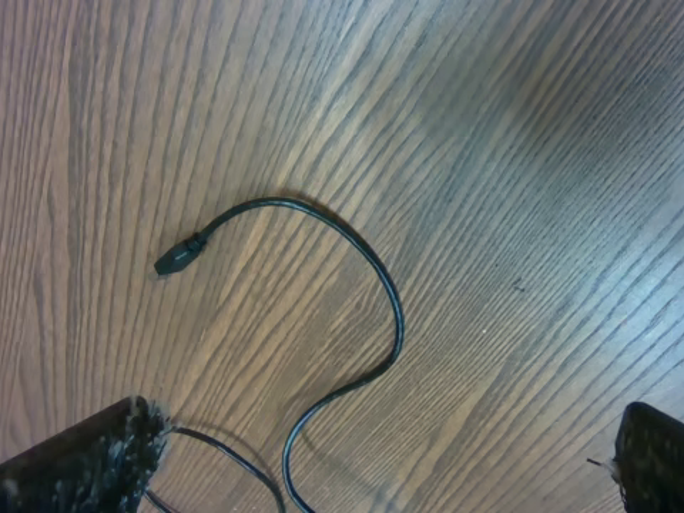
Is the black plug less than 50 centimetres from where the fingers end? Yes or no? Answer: Yes
